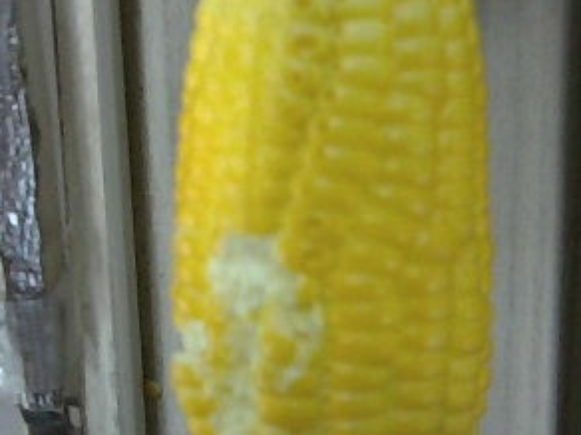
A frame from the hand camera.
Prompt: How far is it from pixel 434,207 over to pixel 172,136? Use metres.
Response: approximately 0.133 metres

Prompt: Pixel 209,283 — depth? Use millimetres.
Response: approximately 127 millimetres

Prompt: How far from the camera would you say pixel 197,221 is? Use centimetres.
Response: approximately 12.9 centimetres

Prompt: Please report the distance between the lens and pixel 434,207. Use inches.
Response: approximately 4.8 inches

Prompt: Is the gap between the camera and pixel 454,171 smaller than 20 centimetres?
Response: yes

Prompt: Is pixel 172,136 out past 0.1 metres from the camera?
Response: yes

